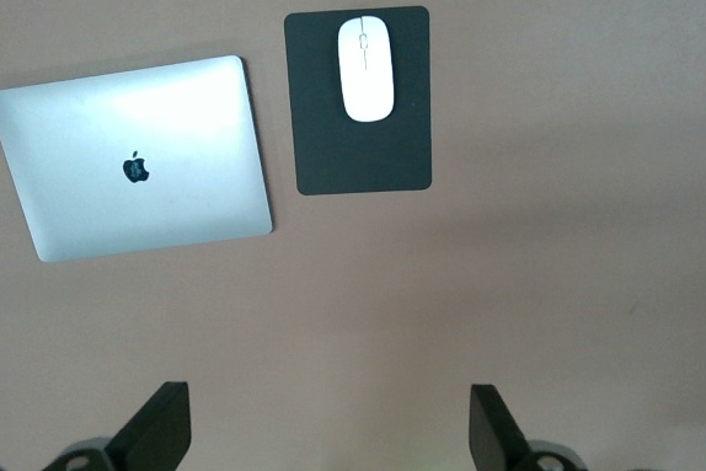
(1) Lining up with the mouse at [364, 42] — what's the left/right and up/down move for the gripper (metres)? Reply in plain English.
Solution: To line the gripper up with the mouse at [364, 42], it should move 0.015 meters right and 0.235 meters up.
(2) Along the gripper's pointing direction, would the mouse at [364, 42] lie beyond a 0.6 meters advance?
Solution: No
